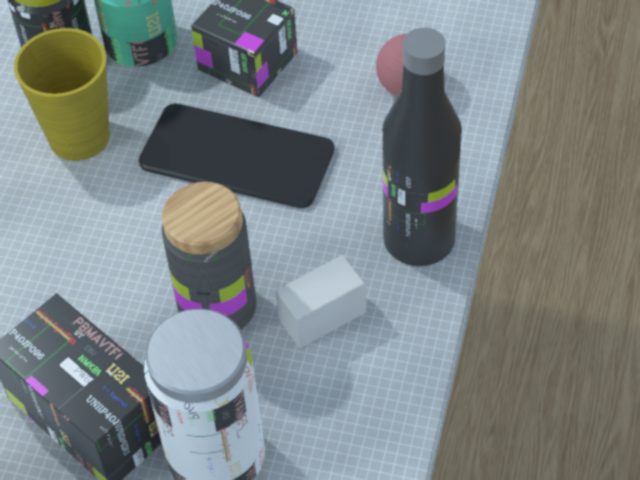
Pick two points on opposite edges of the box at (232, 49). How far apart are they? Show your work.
Actual span ≈ 9.4 cm
Endpoints: (194, 49), (297, 49)
Span in the image = 297 - 194 = 103 px
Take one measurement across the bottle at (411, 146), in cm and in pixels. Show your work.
Actual span ≈ 5.8 cm
Endpoints: (382, 146), (460, 146)
Span in the image = 460 - 382 = 78 px
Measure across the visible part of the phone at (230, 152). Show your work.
Actual span ≈ 15.9 cm
Endpoints: (151, 133), (324, 175)
Span in the image = sqrt((324 - 151)^2 + (175 - 133)^2) = 178 px
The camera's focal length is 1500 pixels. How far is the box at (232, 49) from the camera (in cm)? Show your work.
Distance = focal length * actual span / span in the image = 1500 * 9.4 / 103 = 136.9 cm
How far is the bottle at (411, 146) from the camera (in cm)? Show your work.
Distance = focal length * actual span / span in the image = 1500 * 5.8 / 78 = 111.5 cm
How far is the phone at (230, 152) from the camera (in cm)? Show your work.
Distance = focal length * actual span / span in the image = 1500 * 15.9 / 178 = 134.0 cm
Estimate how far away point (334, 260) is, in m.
1.179
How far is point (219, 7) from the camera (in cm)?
132.5
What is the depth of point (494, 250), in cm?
216.9
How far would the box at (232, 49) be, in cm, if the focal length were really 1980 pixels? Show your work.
Distance = focal length * actual span / span in the image = 1980 * 9.4 / 103 = 180.7 cm
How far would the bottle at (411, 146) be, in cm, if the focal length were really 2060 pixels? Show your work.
Distance = focal length * actual span / span in the image = 2060 * 5.8 / 78 = 153.2 cm
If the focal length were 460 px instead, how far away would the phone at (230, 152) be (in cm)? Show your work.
Distance = focal length * actual span / span in the image = 460 * 15.9 / 178 = 41.1 cm
